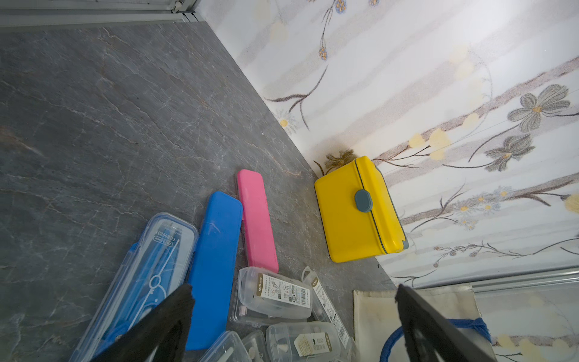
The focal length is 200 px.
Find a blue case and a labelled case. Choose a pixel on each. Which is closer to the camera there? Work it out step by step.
Blue case: pixel (210, 281), depth ≈ 21.6 cm
Labelled case: pixel (276, 296), depth ≈ 25.2 cm
Comparison: 21.6 < 25.2
Answer: blue case
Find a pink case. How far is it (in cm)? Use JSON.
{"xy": [258, 234], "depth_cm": 29.7}
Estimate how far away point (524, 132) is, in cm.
47.2
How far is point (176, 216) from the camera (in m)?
0.230
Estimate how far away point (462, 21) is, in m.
0.382
